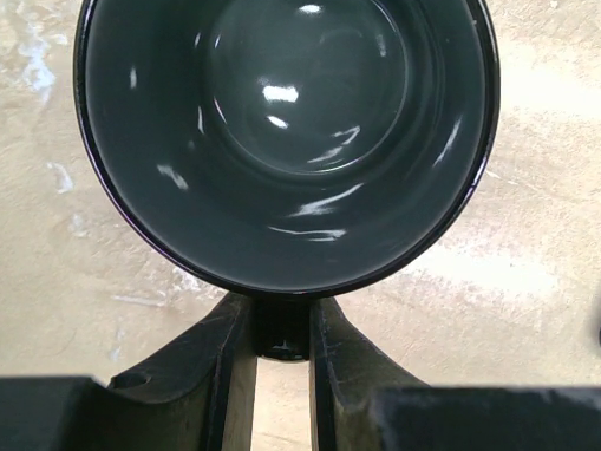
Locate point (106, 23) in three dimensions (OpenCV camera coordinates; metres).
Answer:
(-0.041, -0.042, 0.095)

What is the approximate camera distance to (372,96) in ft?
0.396

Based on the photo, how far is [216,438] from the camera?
0.234 feet

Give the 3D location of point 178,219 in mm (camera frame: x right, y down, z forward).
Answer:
(-28, -2, 107)

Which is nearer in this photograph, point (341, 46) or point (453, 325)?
point (341, 46)

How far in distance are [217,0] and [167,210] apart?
53mm

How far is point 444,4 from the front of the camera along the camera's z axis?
0.308 ft

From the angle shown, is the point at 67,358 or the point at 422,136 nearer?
the point at 422,136

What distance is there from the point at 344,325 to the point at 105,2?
0.085 m

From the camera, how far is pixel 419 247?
10.2 centimetres

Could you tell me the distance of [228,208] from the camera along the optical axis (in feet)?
0.380

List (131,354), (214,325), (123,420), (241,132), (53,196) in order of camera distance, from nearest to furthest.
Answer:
(123,420), (214,325), (241,132), (53,196), (131,354)

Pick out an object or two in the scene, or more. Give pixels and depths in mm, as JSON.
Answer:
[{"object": "dark grey mug", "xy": [285, 102], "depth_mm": 124}]

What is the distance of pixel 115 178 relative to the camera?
10.0 cm

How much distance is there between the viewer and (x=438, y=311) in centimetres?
21.0

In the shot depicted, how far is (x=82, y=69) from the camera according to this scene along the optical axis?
3.72 inches

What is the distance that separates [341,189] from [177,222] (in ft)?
0.141

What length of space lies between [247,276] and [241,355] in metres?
0.018
